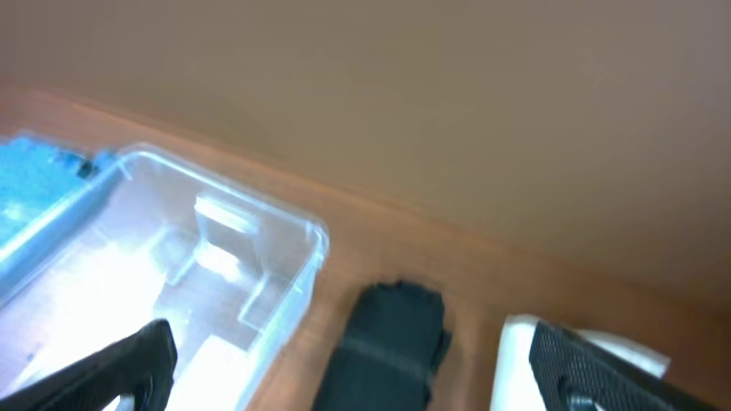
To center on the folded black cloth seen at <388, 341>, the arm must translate right.
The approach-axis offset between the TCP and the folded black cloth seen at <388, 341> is 9.6 inches.
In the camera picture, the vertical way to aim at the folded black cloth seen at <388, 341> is down.
